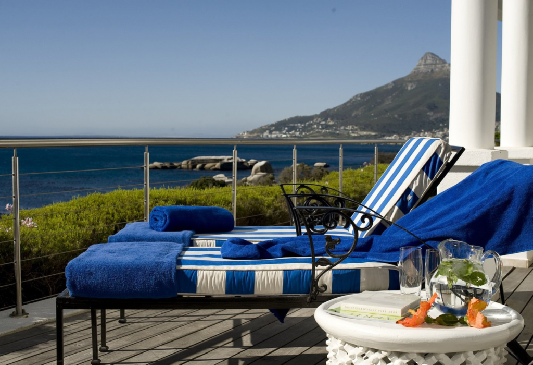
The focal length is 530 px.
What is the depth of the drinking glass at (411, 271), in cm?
161.7
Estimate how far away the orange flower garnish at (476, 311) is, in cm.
136.3
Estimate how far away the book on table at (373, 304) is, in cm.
145.9
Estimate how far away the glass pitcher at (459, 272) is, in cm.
145.8
